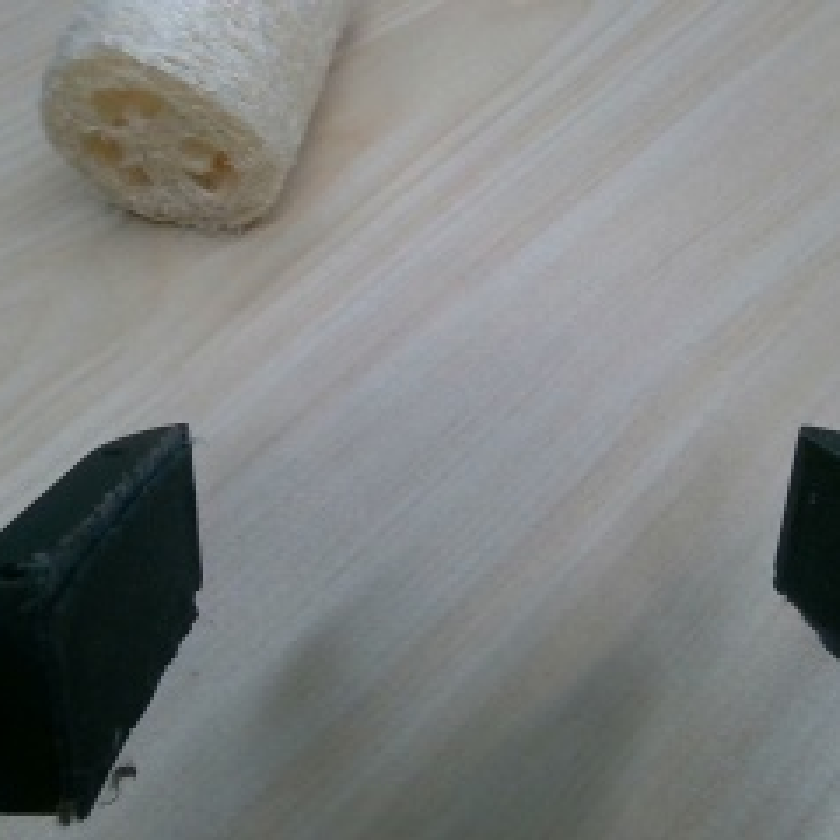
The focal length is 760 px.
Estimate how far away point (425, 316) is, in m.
0.157
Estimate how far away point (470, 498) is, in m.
0.138
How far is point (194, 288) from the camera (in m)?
0.162
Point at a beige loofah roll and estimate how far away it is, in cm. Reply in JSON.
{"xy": [183, 78], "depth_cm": 13.1}
